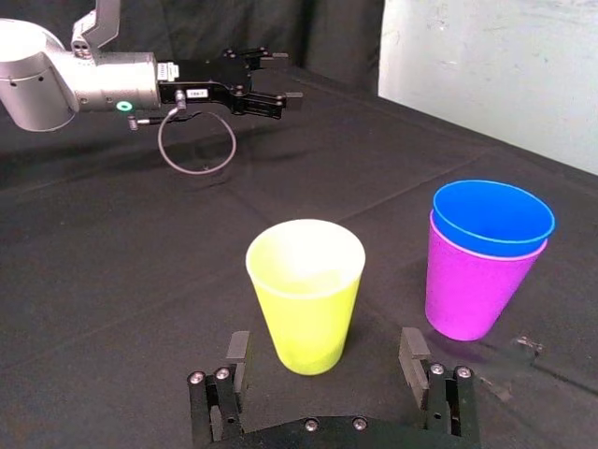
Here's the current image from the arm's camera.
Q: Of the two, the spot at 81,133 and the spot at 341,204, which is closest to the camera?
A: spot at 341,204
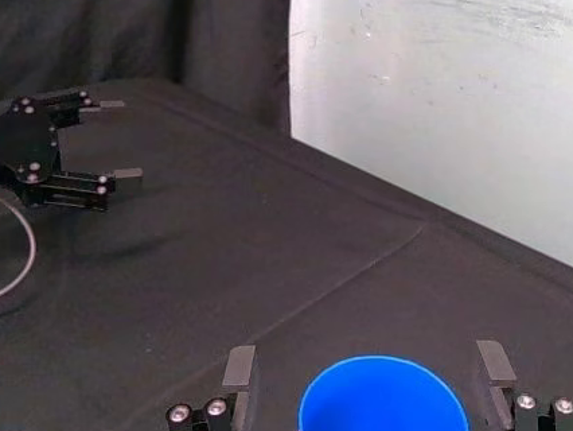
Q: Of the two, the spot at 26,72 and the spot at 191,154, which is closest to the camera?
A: spot at 191,154
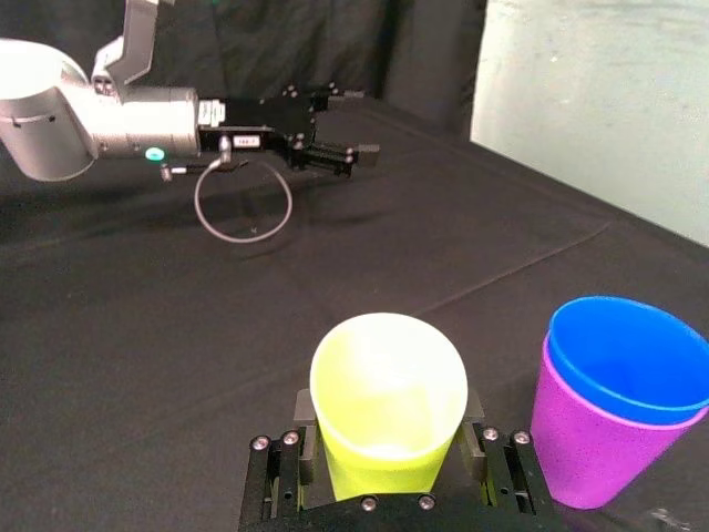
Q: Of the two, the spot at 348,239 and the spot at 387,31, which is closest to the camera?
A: spot at 348,239
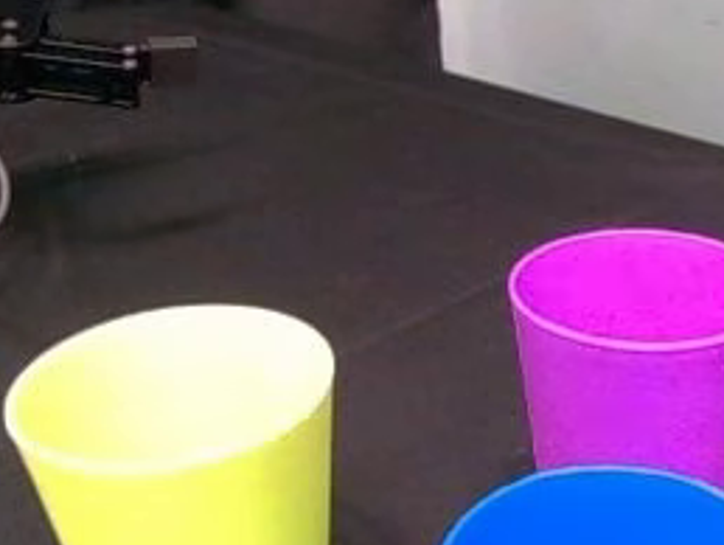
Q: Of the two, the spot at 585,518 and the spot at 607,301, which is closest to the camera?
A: spot at 585,518
